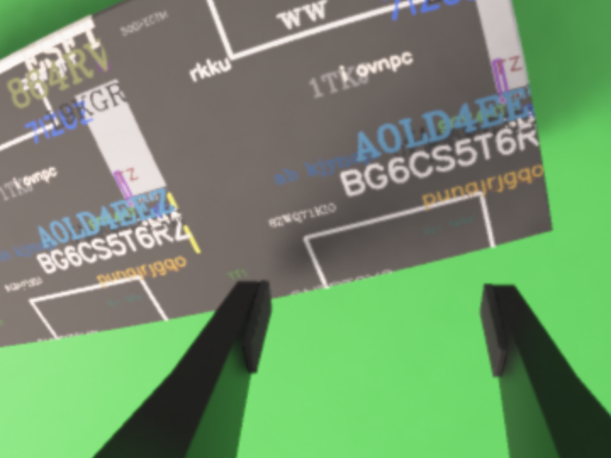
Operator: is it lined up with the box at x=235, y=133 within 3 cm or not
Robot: No
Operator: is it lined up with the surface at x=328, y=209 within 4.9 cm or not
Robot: Yes
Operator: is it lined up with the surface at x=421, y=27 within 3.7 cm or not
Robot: No
